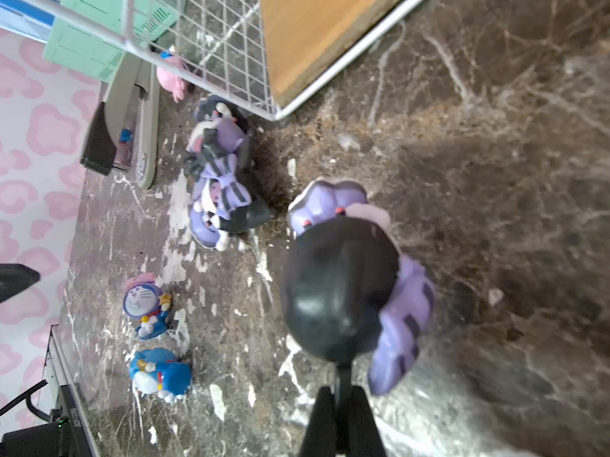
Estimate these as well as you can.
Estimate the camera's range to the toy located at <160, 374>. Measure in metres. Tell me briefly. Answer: The camera is 0.225 metres from the toy located at <160, 374>.
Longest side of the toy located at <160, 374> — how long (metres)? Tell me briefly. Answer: Best guess, 0.043 metres.
